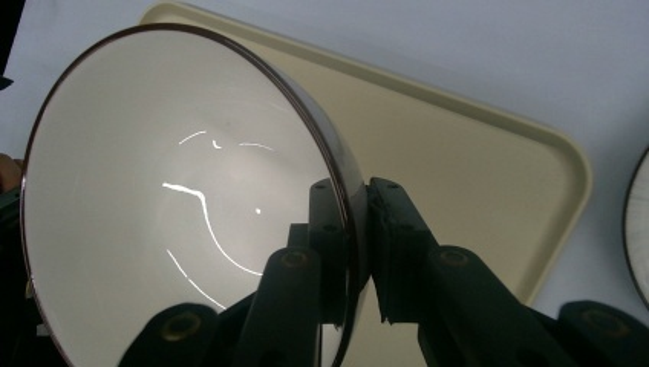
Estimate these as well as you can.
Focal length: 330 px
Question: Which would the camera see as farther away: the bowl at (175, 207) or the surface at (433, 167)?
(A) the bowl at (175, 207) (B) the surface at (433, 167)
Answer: (B) the surface at (433, 167)

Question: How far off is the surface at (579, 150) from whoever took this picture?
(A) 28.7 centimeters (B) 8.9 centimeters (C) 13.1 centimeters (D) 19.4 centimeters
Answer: (D) 19.4 centimeters

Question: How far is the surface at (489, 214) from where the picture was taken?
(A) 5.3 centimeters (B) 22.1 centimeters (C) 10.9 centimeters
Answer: (B) 22.1 centimeters

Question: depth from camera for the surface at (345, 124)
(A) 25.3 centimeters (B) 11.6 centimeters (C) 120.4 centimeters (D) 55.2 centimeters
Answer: (A) 25.3 centimeters

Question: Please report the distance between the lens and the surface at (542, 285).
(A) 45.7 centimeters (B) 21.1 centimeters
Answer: (B) 21.1 centimeters

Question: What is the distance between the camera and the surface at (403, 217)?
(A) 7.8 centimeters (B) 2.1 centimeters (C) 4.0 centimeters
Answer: (A) 7.8 centimeters

